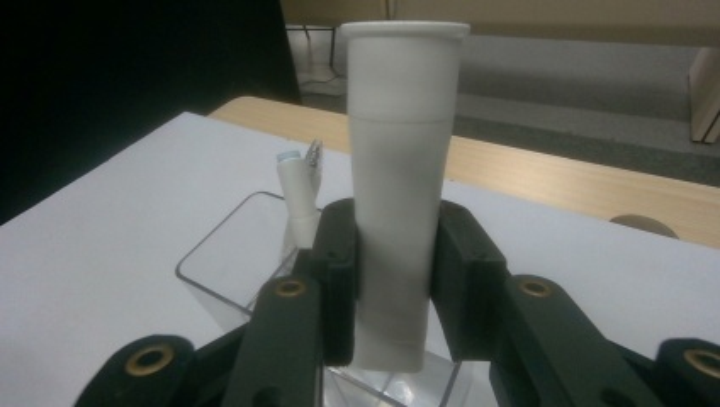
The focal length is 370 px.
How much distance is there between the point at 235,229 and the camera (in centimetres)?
19.3

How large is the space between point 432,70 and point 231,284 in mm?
163

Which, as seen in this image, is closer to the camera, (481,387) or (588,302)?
(481,387)

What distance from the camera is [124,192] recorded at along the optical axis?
0.396 meters

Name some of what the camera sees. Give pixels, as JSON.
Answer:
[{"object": "upright white tube", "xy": [399, 170]}]

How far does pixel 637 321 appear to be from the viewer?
22.4 centimetres

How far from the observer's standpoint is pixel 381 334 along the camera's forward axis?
0.096m

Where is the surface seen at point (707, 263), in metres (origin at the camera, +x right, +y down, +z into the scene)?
(0.235, 0.040, 0.246)

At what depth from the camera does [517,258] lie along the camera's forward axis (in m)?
0.268

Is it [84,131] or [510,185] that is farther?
[84,131]

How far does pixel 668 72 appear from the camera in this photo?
1699 millimetres

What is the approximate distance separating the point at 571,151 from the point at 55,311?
1538 mm

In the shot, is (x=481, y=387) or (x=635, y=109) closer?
(x=481, y=387)

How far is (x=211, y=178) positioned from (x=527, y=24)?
4.715 ft

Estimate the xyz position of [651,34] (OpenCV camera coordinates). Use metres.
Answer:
(1.001, -0.583, 1.250)

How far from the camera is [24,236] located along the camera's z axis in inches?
14.31

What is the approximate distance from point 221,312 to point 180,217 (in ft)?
0.699

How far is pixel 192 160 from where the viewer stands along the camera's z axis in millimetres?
426
